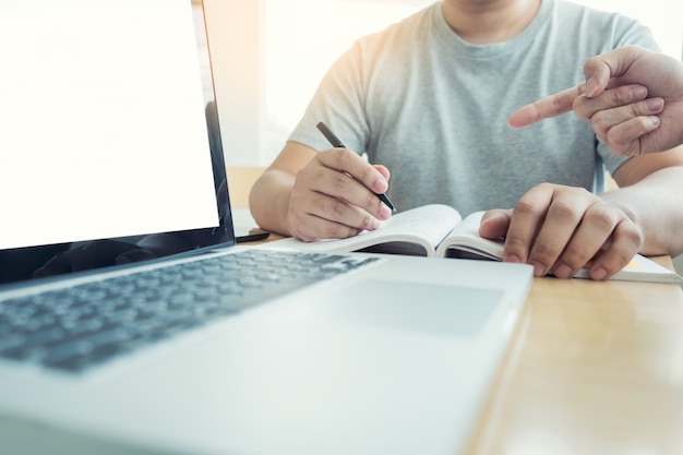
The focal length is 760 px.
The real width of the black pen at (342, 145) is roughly 9mm.
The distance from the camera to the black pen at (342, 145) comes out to 681mm.
